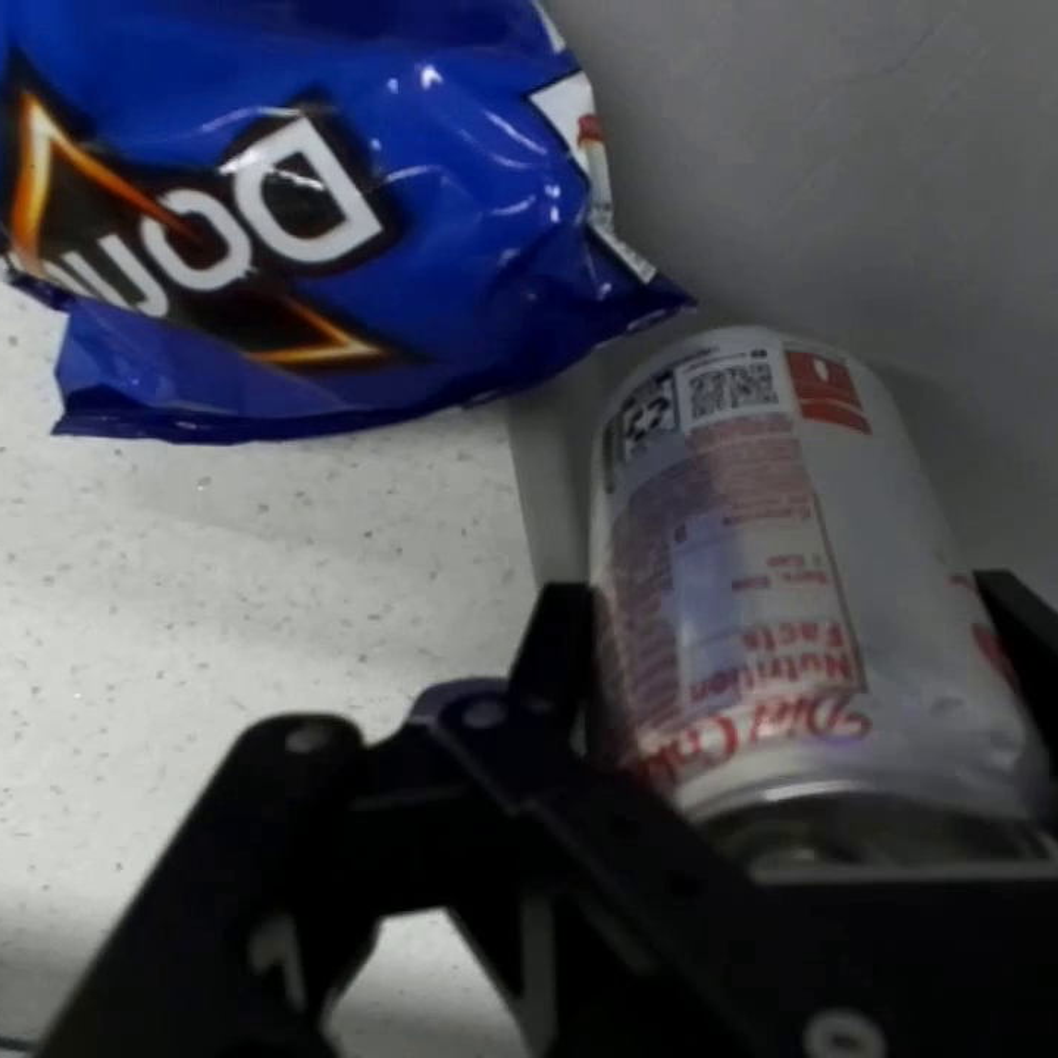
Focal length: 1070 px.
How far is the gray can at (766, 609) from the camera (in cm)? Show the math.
Actual span ≈ 5.2 cm
Opposite edges: (597, 627), (973, 587)
Apparent span = √((973 - 597)² + (627 - 587)²) = 378 px
Depth = focal length · actual span / apparent span = 1070 · 5.2 / 378 = 14.7 cm
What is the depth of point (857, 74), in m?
0.200
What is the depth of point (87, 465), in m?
0.245
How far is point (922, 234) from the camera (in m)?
0.216
